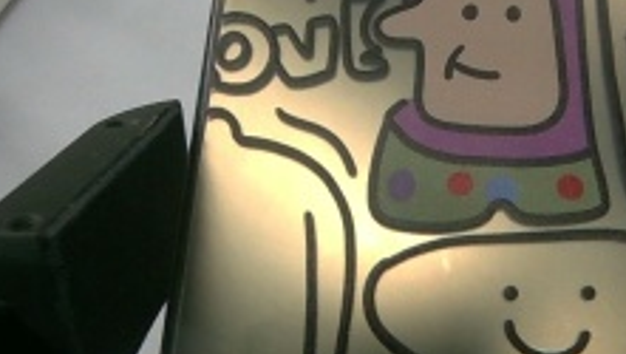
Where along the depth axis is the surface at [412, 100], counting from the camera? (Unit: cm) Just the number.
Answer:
8.2
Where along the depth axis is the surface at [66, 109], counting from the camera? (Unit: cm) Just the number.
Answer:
26.2
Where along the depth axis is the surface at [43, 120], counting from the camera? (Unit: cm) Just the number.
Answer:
26.7
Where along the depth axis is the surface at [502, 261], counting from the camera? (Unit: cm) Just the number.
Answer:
7.6
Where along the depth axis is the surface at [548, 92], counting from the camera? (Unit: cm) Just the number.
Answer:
7.9
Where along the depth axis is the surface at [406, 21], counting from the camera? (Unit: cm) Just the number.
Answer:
8.6
